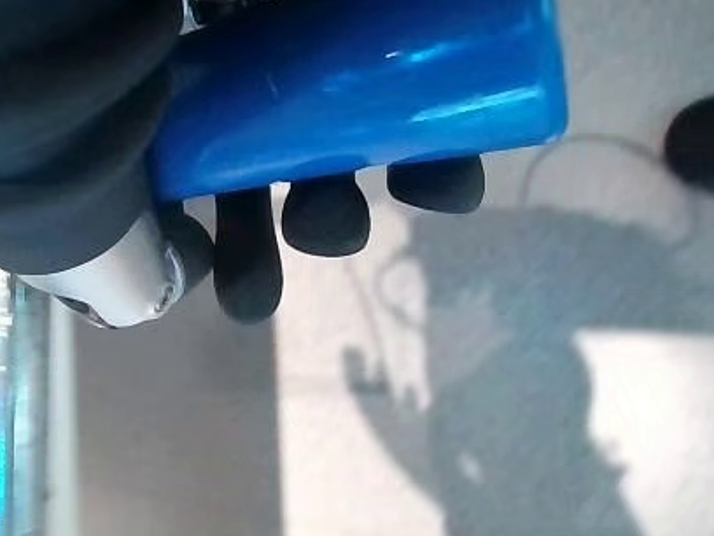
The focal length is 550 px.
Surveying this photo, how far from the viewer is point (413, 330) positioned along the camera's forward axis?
571 millimetres

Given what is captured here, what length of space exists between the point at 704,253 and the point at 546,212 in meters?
0.119

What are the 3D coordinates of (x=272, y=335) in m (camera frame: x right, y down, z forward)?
(-0.096, 0.076, 0.618)

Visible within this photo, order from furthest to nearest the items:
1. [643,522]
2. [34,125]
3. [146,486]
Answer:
[146,486], [643,522], [34,125]

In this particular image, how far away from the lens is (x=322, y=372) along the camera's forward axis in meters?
0.599

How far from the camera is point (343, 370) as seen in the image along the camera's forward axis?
592 millimetres

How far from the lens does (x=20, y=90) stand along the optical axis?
6.5 centimetres

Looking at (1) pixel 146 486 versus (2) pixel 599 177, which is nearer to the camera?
(2) pixel 599 177

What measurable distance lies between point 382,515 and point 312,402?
5.10 inches

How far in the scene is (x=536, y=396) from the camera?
0.539 metres

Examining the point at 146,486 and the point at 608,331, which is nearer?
the point at 608,331

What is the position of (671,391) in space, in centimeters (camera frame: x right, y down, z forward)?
(25.2, 10.1, 51.0)

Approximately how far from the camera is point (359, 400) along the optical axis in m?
0.587

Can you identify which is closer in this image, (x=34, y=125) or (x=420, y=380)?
(x=34, y=125)

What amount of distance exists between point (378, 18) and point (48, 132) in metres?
0.061

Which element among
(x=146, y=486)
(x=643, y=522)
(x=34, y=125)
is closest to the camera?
(x=34, y=125)

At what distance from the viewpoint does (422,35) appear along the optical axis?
0.322 feet

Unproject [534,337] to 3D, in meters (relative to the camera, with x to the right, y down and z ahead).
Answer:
(0.157, 0.062, 0.540)

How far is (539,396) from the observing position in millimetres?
538

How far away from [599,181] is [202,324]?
436 mm

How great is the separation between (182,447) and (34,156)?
0.641m

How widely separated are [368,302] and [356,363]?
0.066 metres

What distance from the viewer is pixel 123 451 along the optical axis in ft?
2.219
